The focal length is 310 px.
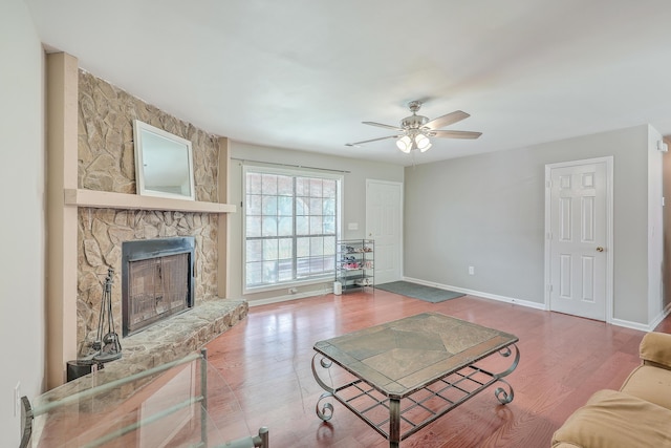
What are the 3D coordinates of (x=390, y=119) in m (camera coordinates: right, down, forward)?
(0.61, -1.16, 3.43)

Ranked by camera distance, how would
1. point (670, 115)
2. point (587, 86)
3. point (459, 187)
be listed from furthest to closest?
point (459, 187)
point (670, 115)
point (587, 86)

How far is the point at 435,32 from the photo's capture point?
185 centimetres

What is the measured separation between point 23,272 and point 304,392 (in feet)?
6.38

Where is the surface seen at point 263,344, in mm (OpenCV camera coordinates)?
(-766, 1286, 3312)

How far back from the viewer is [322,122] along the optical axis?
3.58 meters

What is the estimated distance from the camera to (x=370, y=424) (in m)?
1.75

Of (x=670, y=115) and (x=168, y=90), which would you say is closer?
(x=168, y=90)

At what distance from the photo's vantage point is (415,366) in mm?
1804

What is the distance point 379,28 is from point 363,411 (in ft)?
7.86

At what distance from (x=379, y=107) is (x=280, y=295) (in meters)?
3.29

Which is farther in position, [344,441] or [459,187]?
[459,187]

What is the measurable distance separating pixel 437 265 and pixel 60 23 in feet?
19.3

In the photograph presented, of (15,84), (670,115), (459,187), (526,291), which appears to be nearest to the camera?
(15,84)

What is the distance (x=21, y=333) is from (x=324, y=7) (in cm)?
240

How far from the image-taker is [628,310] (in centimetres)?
379

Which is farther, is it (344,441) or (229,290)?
(229,290)

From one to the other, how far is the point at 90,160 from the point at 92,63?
2.34ft

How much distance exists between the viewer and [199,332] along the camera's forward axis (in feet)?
10.2

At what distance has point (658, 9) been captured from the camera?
5.38 ft

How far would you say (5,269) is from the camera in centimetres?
151

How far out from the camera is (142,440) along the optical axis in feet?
4.86

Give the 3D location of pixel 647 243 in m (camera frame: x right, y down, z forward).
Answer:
(3.66, 0.23, 3.64)
